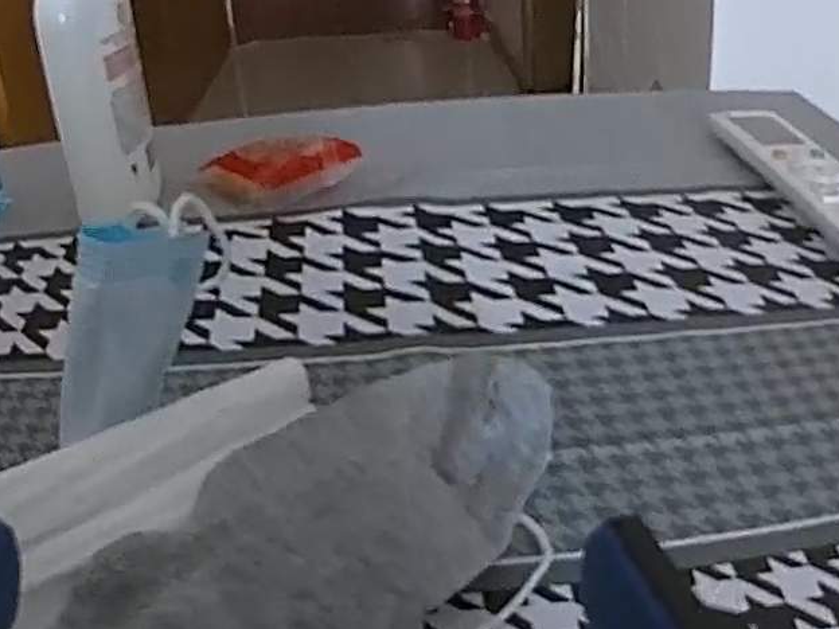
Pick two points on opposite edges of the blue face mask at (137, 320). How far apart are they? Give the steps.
Physical span ≈ 3.5 cm
Opposite edges: (70, 312), (185, 327)
Span in the image = √((185 - 70)² + (327 - 312)²) = 116 px
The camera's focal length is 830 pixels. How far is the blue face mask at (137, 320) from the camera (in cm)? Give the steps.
Distance = focal length × physical span / span in the image = 830 × 3.5 / 116 = 25.0 cm
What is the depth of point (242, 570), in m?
0.20
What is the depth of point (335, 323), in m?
0.33
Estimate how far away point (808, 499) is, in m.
0.21
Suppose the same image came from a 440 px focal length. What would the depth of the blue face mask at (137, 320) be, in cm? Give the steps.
Distance = focal length × physical span / span in the image = 440 × 3.5 / 116 = 13.3 cm
